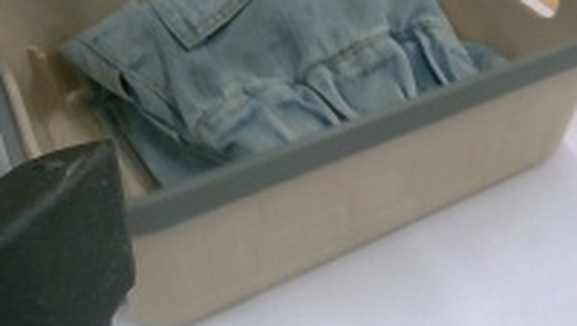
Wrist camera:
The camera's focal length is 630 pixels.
For the log: distance between the surface at 209,1 and the folded jeans at pixel 278,47? Use a full sentence.
=> The surface at 209,1 and the folded jeans at pixel 278,47 sit about 5.6 cm from each other.
Guess how far the folded jeans at pixel 278,47 is from the lens. Use a full sentence.
=> The estimated depth of the folded jeans at pixel 278,47 from the camera is 30.3 cm.
Let me know whether the surface at 209,1 is farther from the camera than 20 cm.
=> Yep
What's the depth of the surface at 24,87 in this frame? Use a full sentence.
=> The distance from the camera to the surface at 24,87 is 32.3 cm.
Calculate the distance from the surface at 235,258 to the surface at 85,235. Use a full sentence.
=> Measured in 3D, the distance from the surface at 235,258 to the surface at 85,235 is 16.6 cm.
